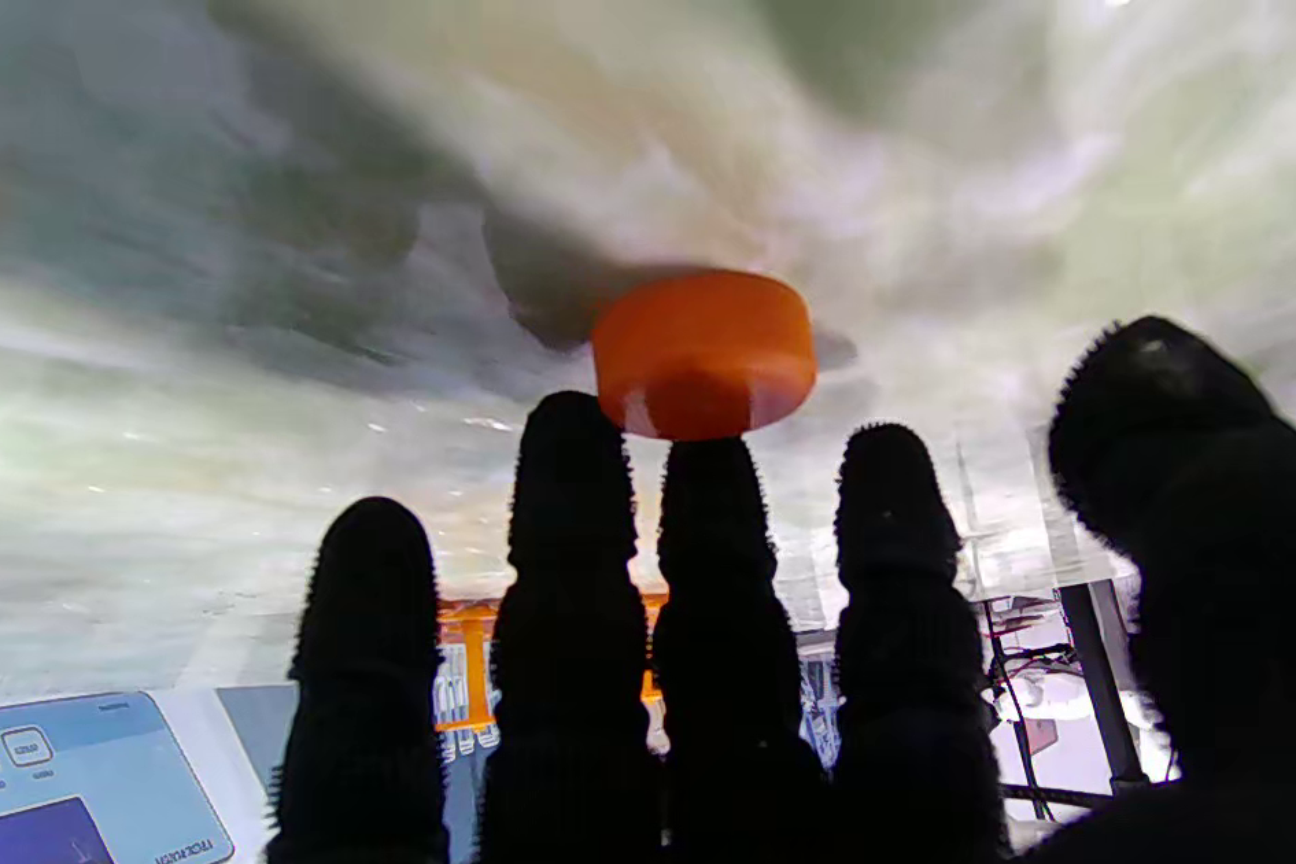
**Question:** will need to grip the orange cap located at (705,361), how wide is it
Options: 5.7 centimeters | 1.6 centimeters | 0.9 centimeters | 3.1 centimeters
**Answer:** 3.1 centimeters

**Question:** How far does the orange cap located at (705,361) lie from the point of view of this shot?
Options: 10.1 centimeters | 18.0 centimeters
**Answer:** 10.1 centimeters

